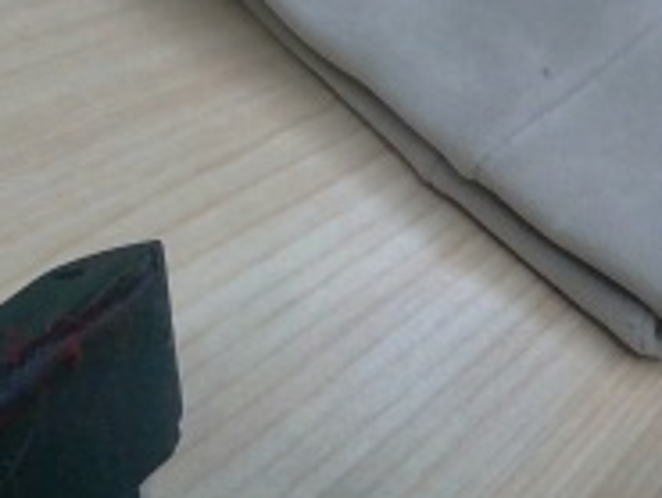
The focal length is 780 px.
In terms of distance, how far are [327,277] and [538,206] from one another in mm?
43

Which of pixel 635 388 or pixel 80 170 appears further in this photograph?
pixel 80 170

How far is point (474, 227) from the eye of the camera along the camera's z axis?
0.159 metres

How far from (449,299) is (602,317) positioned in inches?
1.17

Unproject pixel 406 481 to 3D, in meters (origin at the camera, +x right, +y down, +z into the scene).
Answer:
(0.012, 0.037, 0.124)

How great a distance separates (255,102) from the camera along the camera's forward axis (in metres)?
0.184

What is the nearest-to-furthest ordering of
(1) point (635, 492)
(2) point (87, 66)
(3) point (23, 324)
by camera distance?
(3) point (23, 324) → (1) point (635, 492) → (2) point (87, 66)

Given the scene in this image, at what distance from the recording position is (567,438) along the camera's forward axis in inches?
5.01

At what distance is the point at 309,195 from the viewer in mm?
165

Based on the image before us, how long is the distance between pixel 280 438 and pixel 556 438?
0.046m

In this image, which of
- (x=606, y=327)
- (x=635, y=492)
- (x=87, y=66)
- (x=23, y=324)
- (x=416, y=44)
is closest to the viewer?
(x=23, y=324)

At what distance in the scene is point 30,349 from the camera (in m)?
0.070

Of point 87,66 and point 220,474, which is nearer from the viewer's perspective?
point 220,474

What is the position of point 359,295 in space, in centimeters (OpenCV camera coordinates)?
(0.6, 0.9, 14.8)

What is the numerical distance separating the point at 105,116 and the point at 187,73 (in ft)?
0.073

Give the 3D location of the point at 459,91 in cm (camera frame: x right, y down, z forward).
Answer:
(2.7, -3.3, 16.1)

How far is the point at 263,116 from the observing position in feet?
0.593

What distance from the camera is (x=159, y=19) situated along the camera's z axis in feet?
0.669

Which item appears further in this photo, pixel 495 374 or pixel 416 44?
pixel 416 44

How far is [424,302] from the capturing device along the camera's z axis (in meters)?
0.147

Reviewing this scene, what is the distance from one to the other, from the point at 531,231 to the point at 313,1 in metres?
0.071

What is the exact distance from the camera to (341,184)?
0.547 ft

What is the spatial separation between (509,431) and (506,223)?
4.6cm
